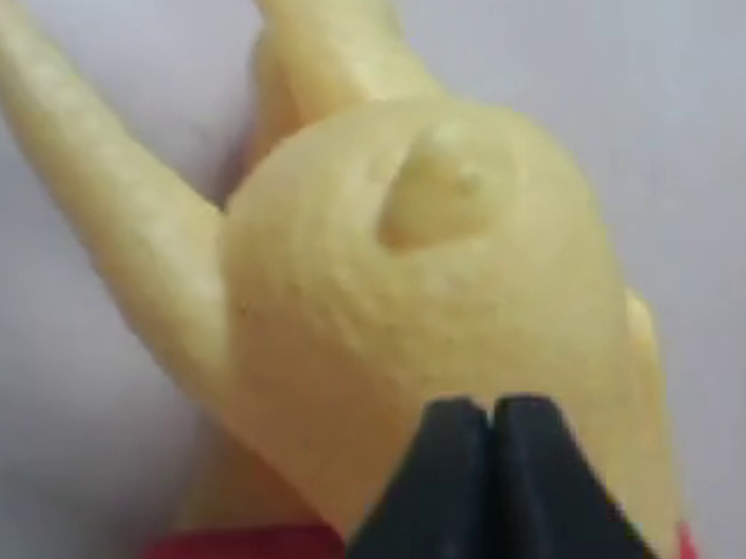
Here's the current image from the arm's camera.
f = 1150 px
The gripper's remaining advance to be level with the rubber chicken at (409, 252) is 2.9 in.
The side of the gripper that the rubber chicken at (409, 252) is on is the left.
